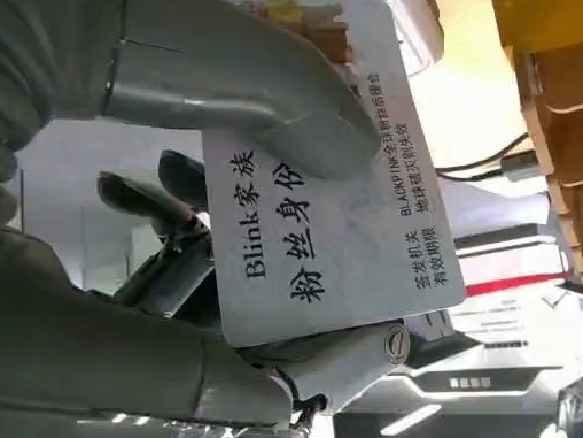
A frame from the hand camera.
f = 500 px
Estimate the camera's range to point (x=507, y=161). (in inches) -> 16.6 inches
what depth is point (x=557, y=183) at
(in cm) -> 14.7 centimeters
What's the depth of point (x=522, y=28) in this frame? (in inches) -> 5.1 inches
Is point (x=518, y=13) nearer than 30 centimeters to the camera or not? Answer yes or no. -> yes
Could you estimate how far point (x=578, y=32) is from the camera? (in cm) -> 12.1 centimeters
